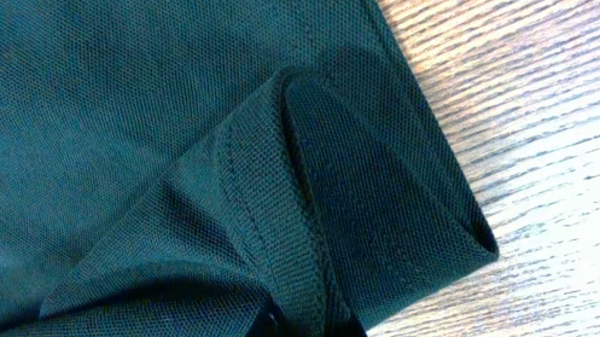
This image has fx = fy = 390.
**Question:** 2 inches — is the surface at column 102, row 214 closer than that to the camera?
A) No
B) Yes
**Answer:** A

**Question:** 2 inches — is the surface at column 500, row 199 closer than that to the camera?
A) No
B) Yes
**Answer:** A

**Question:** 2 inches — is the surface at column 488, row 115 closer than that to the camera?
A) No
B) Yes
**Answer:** A

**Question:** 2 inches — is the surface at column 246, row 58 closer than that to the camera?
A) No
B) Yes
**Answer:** A

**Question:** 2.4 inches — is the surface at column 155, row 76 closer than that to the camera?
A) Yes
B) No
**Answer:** B

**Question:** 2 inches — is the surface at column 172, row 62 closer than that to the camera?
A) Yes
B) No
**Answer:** B

